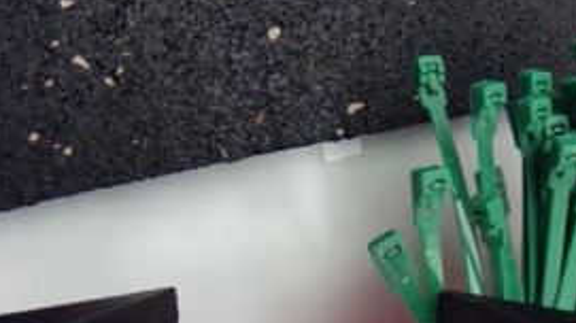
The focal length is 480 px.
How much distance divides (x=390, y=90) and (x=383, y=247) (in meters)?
0.08

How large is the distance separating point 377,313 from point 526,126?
0.11 m

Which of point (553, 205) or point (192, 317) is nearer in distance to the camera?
point (553, 205)

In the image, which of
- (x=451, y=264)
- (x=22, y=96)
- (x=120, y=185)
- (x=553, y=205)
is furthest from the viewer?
(x=451, y=264)

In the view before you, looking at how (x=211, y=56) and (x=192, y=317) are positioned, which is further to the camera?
(x=192, y=317)

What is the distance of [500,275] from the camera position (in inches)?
4.61

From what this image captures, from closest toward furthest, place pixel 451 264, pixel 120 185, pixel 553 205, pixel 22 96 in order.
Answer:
pixel 553 205
pixel 22 96
pixel 120 185
pixel 451 264

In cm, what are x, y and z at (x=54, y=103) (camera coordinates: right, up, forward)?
(-7.6, 1.9, 14.4)

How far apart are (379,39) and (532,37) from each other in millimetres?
73

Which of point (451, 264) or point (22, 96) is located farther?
point (451, 264)

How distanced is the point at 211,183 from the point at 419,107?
8.1cm

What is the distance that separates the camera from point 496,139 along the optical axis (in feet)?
0.62

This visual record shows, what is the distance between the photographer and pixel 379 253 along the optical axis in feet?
0.36

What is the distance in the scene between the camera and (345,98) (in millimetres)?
166

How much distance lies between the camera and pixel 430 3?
0.555ft

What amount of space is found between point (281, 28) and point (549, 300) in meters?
0.12

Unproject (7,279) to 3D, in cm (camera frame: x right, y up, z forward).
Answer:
(-10.6, -4.3, 15.6)

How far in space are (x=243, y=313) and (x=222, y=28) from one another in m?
0.10

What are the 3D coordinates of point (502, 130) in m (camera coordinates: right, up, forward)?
(0.089, 0.013, 0.188)

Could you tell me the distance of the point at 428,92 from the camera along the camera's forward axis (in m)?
0.14

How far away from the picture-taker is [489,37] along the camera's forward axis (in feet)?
0.58

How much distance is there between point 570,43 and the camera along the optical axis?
0.19 meters

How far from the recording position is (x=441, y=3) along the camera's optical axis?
6.70 inches
